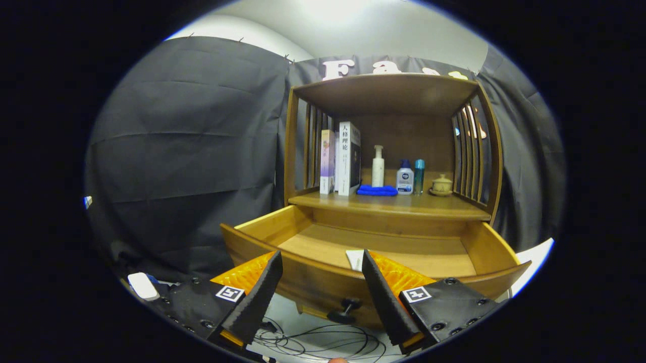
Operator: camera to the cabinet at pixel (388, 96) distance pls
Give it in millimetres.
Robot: 433 millimetres
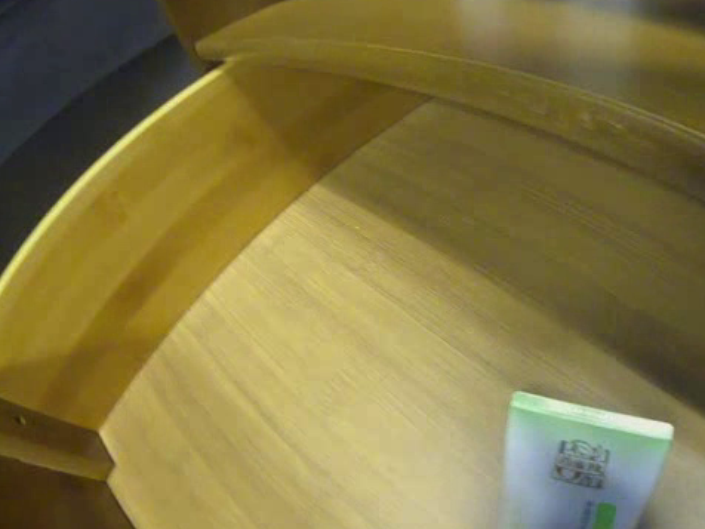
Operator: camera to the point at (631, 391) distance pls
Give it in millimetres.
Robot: 137 millimetres
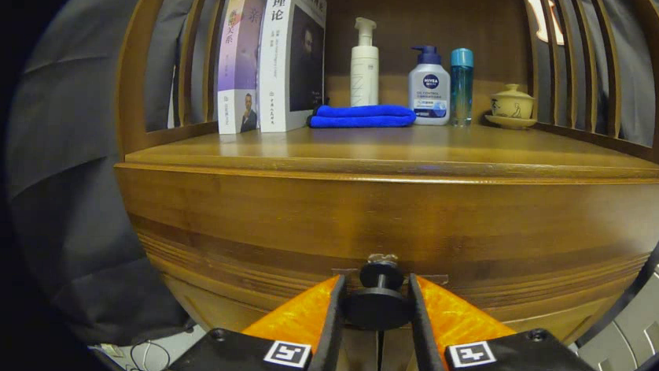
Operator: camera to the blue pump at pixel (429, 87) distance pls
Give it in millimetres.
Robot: 315 millimetres
